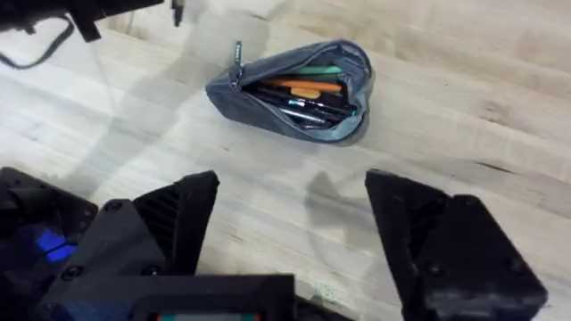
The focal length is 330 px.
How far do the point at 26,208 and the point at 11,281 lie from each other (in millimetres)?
168

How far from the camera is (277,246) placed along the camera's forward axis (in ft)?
1.64

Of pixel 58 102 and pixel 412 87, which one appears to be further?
pixel 58 102

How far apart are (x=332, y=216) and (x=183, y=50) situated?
355 millimetres

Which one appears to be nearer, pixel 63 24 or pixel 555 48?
pixel 555 48

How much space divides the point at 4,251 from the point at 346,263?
0.59 metres

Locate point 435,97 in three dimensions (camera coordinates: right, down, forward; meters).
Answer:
(0.206, -0.082, 0.460)

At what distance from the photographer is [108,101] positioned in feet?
1.81

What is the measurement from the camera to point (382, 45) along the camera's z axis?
474mm

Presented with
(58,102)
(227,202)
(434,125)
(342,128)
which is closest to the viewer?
(342,128)

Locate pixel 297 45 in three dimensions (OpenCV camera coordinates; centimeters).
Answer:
(1.2, -16.8, 49.6)

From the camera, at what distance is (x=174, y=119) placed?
532mm

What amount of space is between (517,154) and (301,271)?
13.56 inches

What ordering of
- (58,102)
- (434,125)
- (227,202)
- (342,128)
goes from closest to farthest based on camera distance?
1. (342,128)
2. (434,125)
3. (227,202)
4. (58,102)

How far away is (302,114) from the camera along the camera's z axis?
0.46m

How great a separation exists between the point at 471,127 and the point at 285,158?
0.27 meters

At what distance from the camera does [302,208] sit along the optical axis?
492 millimetres

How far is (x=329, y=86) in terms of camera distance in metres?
0.45

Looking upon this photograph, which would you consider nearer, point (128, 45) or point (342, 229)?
point (342, 229)

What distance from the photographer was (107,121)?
21.77 inches

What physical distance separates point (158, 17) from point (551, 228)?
0.66 metres

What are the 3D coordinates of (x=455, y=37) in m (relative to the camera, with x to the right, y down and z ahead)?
(0.232, -0.165, 0.456)

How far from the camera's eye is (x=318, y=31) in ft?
1.61
